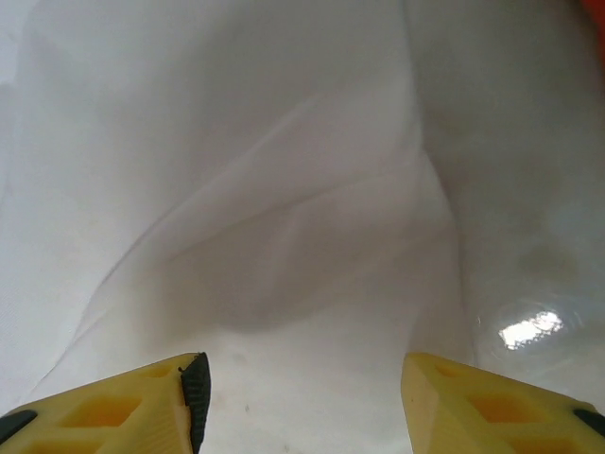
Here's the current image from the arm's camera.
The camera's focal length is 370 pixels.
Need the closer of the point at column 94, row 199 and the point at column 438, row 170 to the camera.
The point at column 438, row 170.
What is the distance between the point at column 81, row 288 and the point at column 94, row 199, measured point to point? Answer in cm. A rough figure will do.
3 centimetres.
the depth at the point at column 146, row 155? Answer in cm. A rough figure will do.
11 centimetres.
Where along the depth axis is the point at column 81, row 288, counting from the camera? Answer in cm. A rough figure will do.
12 centimetres.
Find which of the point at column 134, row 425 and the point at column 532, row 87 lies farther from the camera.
The point at column 532, row 87.
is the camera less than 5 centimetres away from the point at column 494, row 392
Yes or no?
No.
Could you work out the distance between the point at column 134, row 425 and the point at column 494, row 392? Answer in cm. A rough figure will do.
6 centimetres.
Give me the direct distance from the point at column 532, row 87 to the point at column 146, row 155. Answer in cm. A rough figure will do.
11 centimetres.
